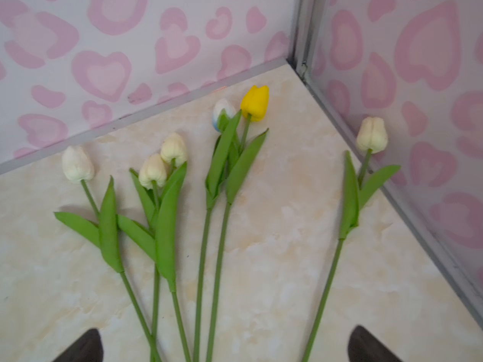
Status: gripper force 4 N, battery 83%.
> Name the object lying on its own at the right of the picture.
It is a cream tulip with a green stem and leaves.
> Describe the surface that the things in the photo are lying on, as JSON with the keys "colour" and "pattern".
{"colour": "cream", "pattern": "marbled"}
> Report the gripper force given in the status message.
The gripper force is 4 N.
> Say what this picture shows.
Several tulips with long green stems lie spread out in the corner of a pale surface, beside panels printed with pink hearts.
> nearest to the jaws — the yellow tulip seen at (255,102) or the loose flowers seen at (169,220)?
loose flowers
